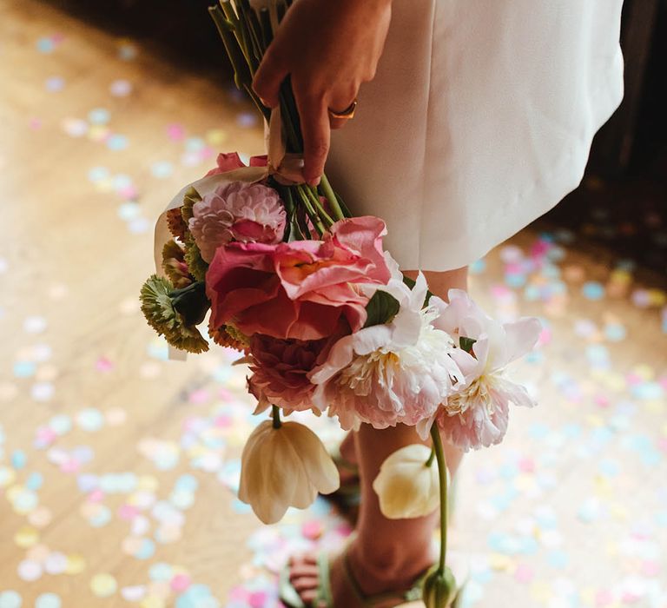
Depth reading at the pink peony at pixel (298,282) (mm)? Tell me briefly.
966 millimeters.
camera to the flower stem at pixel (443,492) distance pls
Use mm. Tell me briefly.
About 1054 millimeters from the camera.
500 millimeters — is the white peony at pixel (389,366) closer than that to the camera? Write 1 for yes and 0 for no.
0
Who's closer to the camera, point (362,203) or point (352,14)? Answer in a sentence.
Point (352,14) is nearer the lens.
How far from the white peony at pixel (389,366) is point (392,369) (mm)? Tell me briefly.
Roughly 4 millimeters.
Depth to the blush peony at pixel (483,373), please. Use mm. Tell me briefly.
1021 millimeters or so.
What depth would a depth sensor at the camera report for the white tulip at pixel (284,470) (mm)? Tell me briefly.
About 1088 millimeters from the camera.
